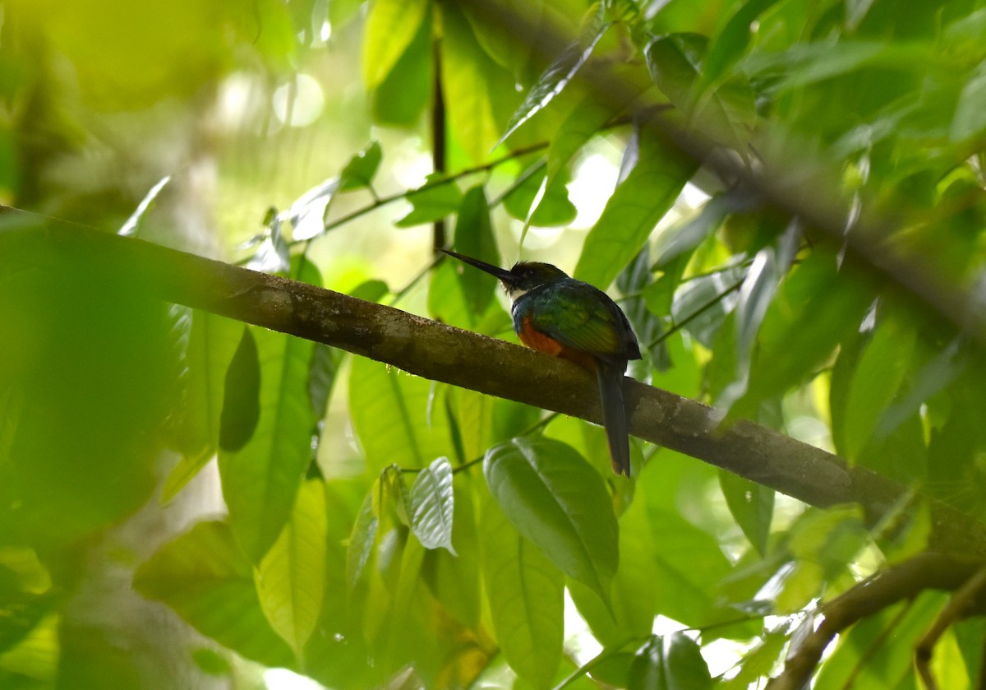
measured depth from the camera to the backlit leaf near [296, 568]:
836 mm
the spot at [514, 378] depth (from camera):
751 mm
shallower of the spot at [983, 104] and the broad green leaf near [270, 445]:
the spot at [983, 104]
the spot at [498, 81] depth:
987 mm
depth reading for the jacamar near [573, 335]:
935 mm
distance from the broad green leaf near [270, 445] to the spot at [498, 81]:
323 mm
